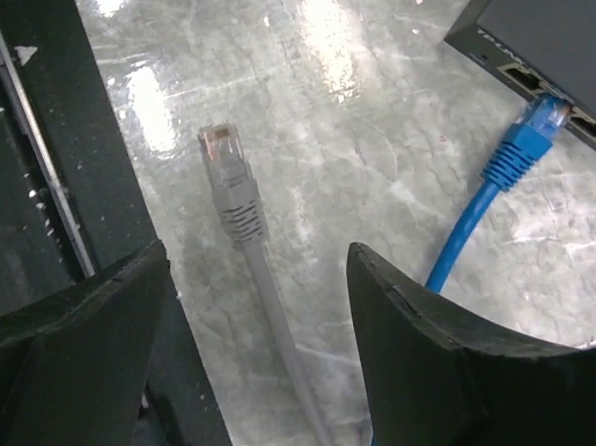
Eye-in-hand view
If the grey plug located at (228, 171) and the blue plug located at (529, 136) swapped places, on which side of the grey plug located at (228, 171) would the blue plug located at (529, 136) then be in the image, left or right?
Left
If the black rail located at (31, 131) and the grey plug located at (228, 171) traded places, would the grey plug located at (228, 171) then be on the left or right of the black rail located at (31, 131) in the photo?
Left
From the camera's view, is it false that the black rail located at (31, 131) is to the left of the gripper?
No
